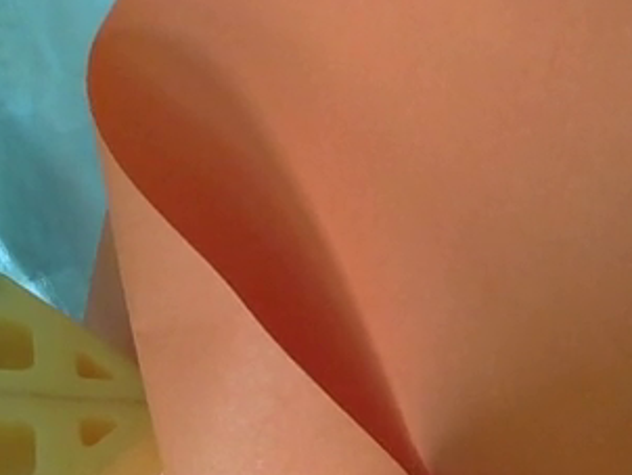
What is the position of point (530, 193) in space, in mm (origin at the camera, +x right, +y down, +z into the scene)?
(19, -4, 69)

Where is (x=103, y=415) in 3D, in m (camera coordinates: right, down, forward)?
(-0.033, 0.028, 0.136)

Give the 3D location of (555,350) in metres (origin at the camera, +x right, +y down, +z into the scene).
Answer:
(0.022, 0.010, 0.073)

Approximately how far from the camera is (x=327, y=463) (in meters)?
0.106

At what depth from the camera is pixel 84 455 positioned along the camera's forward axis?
5.07 inches

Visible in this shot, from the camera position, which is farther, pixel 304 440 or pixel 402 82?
pixel 304 440

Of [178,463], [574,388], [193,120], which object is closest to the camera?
[574,388]

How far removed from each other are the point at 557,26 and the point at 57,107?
0.330ft

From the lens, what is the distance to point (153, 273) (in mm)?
123

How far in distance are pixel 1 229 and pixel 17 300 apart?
0.152 ft

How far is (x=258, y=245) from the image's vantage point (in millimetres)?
104

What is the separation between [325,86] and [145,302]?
0.055 m

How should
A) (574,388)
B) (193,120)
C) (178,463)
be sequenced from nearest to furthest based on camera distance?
(574,388) < (193,120) < (178,463)

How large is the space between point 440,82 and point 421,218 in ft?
0.047

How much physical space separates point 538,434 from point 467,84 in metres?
0.034

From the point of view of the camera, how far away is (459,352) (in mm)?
82

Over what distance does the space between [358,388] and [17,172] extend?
0.098 meters

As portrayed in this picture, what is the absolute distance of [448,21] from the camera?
0.071 meters

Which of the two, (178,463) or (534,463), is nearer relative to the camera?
(534,463)

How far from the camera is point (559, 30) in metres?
0.063

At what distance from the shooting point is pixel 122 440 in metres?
0.134

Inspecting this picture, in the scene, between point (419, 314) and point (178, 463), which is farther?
point (178, 463)

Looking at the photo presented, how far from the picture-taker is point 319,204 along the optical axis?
0.093m
